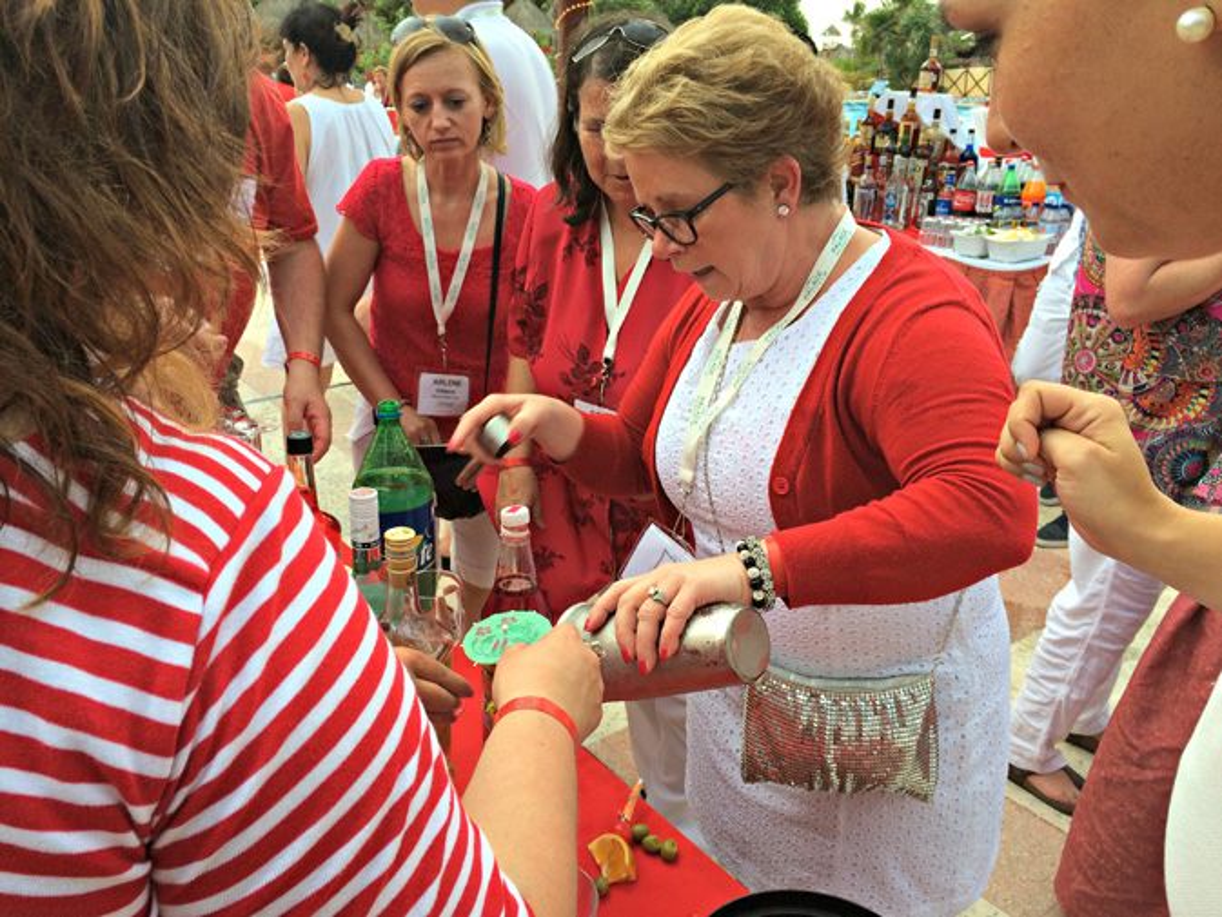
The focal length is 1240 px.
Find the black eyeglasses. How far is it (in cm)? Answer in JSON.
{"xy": [676, 218], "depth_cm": 126.0}
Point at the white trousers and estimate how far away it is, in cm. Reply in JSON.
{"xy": [1079, 656], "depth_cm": 193.0}
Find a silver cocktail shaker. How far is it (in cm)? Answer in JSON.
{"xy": [696, 660], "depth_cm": 102.6}
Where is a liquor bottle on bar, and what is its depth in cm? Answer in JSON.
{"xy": [413, 614], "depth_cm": 117.3}
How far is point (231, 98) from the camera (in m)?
0.756
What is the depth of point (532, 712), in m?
0.923
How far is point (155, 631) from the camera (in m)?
0.696
